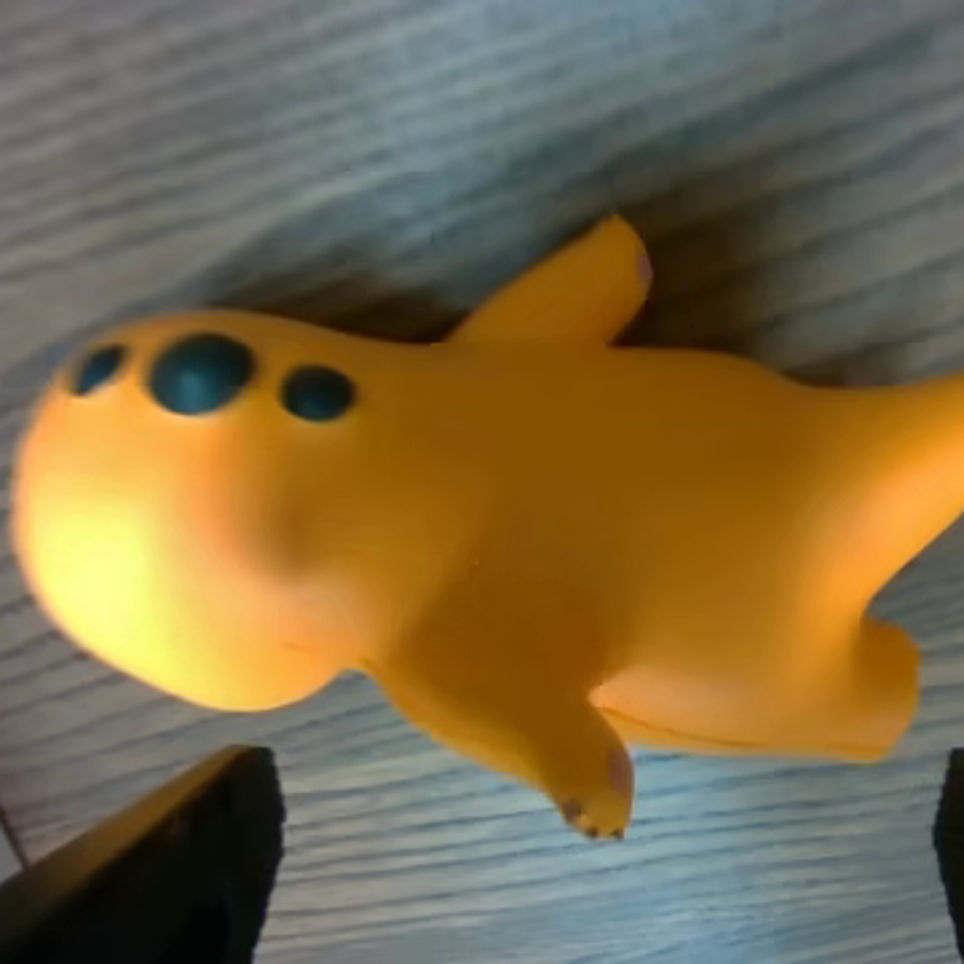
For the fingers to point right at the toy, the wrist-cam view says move up.
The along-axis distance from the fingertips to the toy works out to 3 cm.
